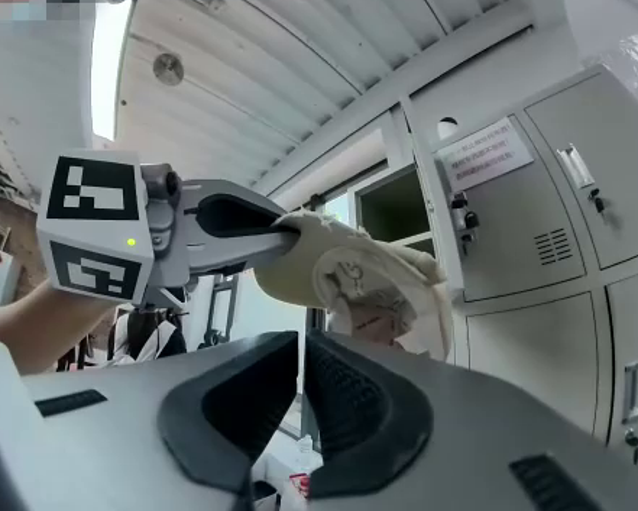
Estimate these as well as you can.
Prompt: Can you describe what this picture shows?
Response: A gripper with black-and-white square markers on it holds a crumpled cream-colored item, with another pair of dark gripper fingers in the foreground and grey cabinets on the right.

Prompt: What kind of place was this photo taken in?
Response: It was taken indoors, in a room with a white ribbed ceiling and grey lockers.

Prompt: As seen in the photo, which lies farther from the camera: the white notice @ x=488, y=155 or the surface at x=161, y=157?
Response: the surface at x=161, y=157

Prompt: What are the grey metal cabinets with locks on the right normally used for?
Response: Storing and locking up belongings.

